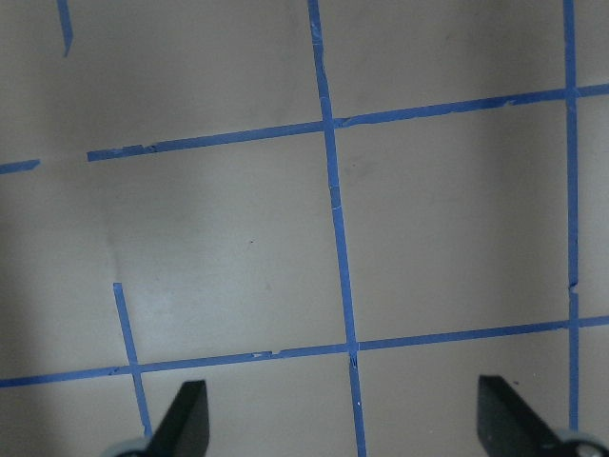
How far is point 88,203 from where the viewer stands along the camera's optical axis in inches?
18.32

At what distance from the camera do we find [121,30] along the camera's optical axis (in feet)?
1.42

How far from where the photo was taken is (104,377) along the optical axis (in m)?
0.50

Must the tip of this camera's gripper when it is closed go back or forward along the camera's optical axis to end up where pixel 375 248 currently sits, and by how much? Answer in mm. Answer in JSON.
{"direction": "forward", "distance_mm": 304}

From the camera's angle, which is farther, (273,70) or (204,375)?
(204,375)

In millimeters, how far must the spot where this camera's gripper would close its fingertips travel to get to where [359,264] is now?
311

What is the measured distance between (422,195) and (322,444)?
30.5 centimetres

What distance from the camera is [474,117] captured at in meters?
0.43

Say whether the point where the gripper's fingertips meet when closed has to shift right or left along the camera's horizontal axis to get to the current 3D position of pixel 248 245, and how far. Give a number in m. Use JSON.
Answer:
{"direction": "left", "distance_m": 0.073}

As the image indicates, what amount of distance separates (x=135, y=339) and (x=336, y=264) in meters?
0.24

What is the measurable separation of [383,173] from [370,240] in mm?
70

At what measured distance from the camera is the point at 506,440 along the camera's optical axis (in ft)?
0.40

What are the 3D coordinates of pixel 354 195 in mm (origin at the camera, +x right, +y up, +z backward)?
(49, 34, -454)

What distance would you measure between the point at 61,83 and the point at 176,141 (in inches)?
5.04

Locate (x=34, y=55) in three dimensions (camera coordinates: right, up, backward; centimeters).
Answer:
(-27.1, 17.2, -43.9)

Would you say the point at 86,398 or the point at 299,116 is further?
the point at 86,398

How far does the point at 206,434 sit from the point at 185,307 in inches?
13.94

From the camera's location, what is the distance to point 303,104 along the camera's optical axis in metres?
0.44

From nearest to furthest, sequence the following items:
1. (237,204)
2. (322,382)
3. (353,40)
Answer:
1. (353,40)
2. (237,204)
3. (322,382)

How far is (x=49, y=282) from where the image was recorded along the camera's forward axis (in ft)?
1.59

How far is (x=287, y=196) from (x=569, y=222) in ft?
0.95

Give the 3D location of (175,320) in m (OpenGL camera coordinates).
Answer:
(-0.144, -0.101, -0.487)

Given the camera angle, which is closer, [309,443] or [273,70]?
[273,70]

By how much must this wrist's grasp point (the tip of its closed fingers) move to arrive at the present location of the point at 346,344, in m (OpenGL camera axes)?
(0.032, -0.069, -0.325)

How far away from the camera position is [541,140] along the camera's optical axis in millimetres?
437

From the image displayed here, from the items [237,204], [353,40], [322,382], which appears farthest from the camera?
[322,382]

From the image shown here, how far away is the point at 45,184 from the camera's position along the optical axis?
46.3 centimetres
